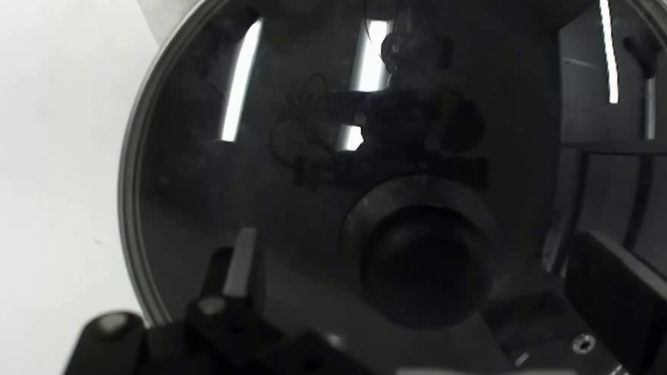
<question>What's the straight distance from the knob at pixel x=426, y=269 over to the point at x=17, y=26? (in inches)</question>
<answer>11.3 in</answer>
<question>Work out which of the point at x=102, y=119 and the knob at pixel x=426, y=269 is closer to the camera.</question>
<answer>the knob at pixel x=426, y=269</answer>
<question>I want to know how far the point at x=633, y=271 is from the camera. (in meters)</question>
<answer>0.136 m</answer>
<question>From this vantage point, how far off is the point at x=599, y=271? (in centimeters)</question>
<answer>14.7 cm</answer>
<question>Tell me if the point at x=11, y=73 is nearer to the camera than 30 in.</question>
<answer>yep</answer>
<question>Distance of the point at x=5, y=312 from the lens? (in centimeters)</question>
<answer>37.1 cm</answer>
